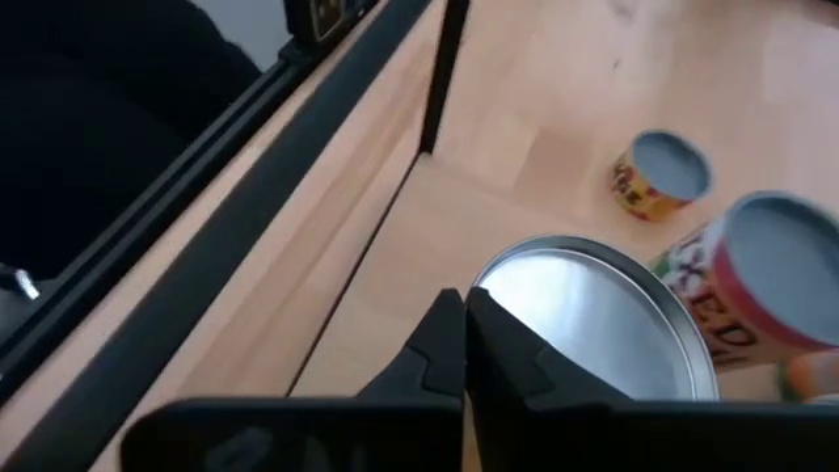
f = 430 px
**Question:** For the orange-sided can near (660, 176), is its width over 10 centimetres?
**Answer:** No

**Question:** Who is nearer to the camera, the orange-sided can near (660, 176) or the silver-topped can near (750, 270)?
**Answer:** The silver-topped can

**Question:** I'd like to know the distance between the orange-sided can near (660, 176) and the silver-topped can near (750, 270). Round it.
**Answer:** 17 centimetres

